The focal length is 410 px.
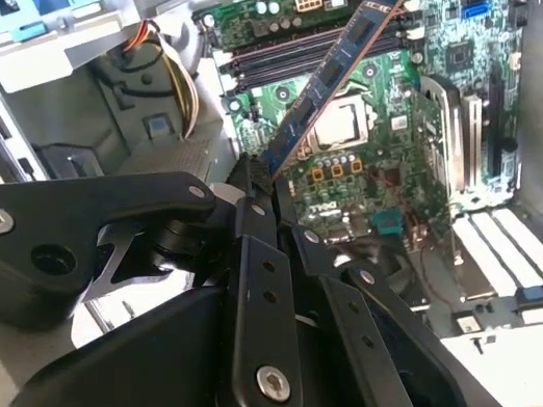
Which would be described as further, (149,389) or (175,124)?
(175,124)

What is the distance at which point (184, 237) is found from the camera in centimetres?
10.5

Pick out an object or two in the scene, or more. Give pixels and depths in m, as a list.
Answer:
- ram [331, 71]: 0.151 m

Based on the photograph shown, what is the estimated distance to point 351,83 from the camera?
352 mm

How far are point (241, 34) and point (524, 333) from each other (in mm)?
305

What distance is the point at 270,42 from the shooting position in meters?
0.331

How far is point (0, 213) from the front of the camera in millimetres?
68

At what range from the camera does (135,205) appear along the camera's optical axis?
91 mm

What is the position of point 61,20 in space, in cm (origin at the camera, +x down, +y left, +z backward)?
(-8.9, 10.1, -19.1)

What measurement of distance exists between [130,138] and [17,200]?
335 millimetres

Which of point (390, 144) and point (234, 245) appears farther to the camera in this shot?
point (390, 144)

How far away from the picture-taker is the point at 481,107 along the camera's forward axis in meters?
0.353

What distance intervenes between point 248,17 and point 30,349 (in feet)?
1.033

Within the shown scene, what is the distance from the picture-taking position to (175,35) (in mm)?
344

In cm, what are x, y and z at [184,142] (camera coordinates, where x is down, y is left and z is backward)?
(-5.3, 7.6, -35.6)

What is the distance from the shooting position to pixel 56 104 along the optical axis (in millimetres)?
268

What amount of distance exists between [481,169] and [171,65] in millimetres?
299

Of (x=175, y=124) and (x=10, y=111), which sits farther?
(x=175, y=124)
